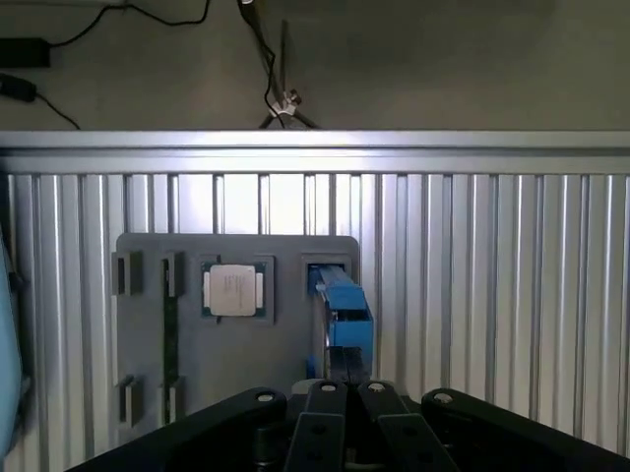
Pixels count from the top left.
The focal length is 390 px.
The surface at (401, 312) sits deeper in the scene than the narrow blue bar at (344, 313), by 15.7 centimeters.
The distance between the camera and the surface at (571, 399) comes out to 33.8 centimeters.
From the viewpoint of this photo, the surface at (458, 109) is 114.5 centimeters away.
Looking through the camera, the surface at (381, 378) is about 33.6 centimeters away.
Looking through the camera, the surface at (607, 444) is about 34.0 centimeters away.
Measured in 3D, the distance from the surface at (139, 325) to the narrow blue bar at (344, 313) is 22.4 centimeters.
